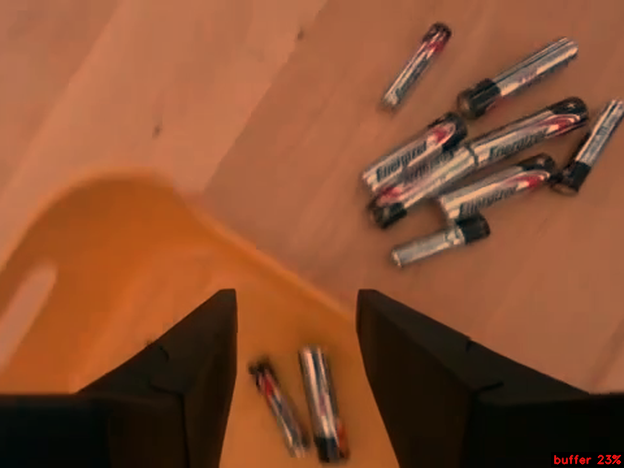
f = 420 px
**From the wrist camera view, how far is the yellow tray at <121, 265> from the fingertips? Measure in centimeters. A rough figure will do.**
Around 11cm to the yellow tray at <121, 265>.

